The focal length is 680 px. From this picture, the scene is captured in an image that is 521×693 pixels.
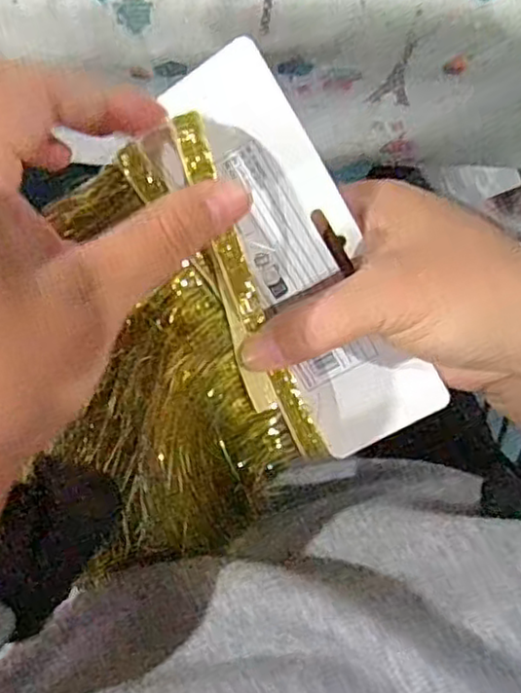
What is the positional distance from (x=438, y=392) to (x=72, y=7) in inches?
11.03

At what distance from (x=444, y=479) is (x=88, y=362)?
0.21 meters

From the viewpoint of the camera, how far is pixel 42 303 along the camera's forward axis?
0.592 feet

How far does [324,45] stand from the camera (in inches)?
16.02

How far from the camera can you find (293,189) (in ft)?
0.84

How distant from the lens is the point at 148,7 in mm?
374

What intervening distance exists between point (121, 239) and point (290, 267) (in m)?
0.09

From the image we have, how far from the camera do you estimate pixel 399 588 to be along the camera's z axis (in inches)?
9.27

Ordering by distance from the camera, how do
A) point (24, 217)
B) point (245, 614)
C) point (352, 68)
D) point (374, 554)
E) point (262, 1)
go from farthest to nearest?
point (352, 68), point (262, 1), point (374, 554), point (245, 614), point (24, 217)

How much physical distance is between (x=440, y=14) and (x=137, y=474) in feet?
0.99

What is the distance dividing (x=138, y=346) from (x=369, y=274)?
8.7 centimetres

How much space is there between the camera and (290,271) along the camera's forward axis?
26.8cm

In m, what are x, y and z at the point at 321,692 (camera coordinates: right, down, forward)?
(0.018, 0.102, 0.194)

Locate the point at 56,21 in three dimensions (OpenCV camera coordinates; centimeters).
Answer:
(-11.2, -17.8, 37.7)

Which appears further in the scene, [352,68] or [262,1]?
[352,68]

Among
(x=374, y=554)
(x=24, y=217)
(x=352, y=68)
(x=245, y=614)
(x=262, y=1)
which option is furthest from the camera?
(x=352, y=68)

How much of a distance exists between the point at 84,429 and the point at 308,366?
9.6 cm

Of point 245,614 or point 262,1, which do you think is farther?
point 262,1

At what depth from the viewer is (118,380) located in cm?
25.0

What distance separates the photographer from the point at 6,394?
6.93 inches

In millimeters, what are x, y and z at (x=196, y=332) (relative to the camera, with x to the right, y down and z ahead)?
(-24, -5, 253)

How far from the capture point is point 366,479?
355mm

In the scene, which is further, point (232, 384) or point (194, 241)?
point (232, 384)
